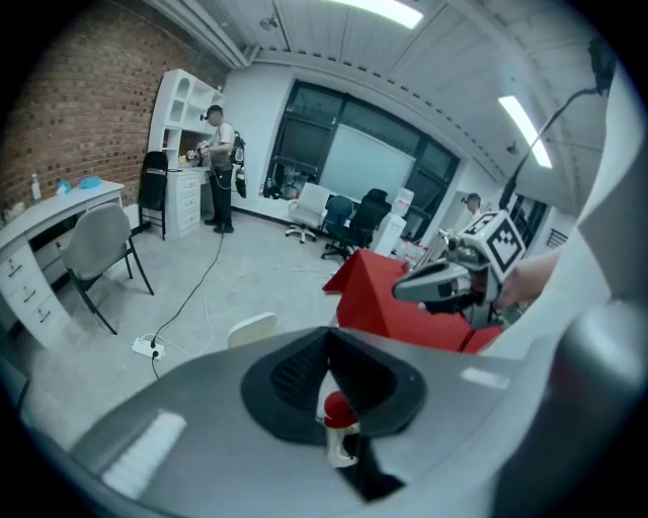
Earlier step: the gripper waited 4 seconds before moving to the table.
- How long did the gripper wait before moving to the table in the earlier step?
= The gripper waited 4 seconds before moving to the table.
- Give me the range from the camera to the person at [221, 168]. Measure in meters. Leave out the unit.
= 1.48
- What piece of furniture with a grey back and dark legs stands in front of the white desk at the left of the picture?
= A chair
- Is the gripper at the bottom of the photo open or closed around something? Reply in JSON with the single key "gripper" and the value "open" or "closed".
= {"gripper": "closed"}
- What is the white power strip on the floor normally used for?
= It is used to plug several electrical devices into one power supply.
